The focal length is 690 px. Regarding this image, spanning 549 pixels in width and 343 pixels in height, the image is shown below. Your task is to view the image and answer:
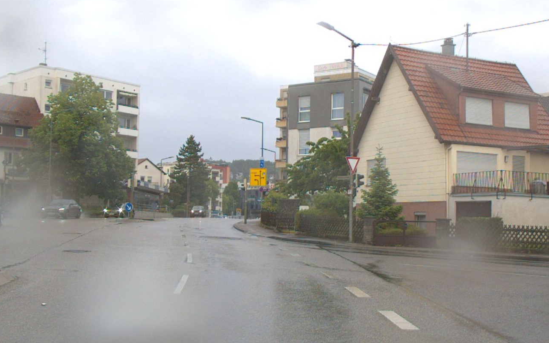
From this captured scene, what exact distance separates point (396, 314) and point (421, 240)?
17927mm

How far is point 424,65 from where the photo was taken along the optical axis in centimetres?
3372

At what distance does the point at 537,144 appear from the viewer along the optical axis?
1180 inches

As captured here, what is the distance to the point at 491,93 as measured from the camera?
3240cm

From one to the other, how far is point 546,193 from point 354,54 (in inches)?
442

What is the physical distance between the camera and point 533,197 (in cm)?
2837

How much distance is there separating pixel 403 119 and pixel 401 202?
386 cm

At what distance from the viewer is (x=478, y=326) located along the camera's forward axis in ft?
30.3

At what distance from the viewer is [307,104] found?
206ft

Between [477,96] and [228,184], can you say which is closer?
[477,96]

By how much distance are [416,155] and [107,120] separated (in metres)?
49.4

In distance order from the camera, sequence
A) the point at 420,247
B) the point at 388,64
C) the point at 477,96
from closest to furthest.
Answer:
1. the point at 420,247
2. the point at 477,96
3. the point at 388,64

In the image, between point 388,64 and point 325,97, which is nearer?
point 388,64

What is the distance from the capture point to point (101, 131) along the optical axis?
7070 cm

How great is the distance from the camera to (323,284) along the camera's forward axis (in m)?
13.4

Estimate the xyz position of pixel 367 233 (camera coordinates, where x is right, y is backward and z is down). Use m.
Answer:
(3.93, -28.96, 2.49)

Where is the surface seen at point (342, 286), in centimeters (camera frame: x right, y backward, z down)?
(130, -1312, 210)

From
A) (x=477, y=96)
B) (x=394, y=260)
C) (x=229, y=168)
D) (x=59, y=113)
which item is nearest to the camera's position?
(x=394, y=260)

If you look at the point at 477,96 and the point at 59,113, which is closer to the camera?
the point at 477,96

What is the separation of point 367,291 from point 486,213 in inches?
697

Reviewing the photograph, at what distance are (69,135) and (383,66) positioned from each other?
139ft

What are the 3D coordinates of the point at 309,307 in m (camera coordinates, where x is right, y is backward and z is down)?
(0.53, -10.35, 1.96)

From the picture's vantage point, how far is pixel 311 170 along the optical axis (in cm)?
3998
